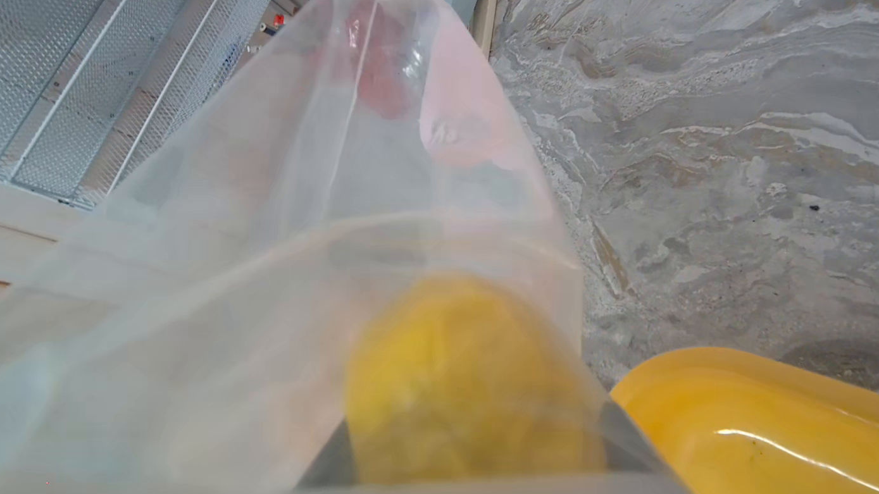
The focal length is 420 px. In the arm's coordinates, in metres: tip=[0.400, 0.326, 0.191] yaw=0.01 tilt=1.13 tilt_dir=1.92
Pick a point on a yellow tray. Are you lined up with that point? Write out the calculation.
Yellow tray: pixel (847, 480)
Where the gripper would land if it went straight down: (689, 456)
Error right in the image ~ 0.062 m
Error up in the image ~ -0.009 m
Image right, in the arm's axes = (cos(yaw), sin(yaw)) = (cos(0.01), sin(0.01)) = (1.000, 0.010)
Image up, in the arm's axes = (-sin(yaw), cos(yaw)) = (-0.010, 1.000)
Move = error right * image right + error up * image up = 0.062 * (1.000, 0.010) + (-0.009) * (-0.010, 1.000) = (0.062, -0.008) m
Target = tip + move = (0.400, 0.326) + (0.062, -0.008) = (0.462, 0.318) m
Length of the move = sqrt(0.062**2 + (-0.008)**2) = 0.063 m
Lined up (within 0.02 m)? 0.063 >= 0.02, so no
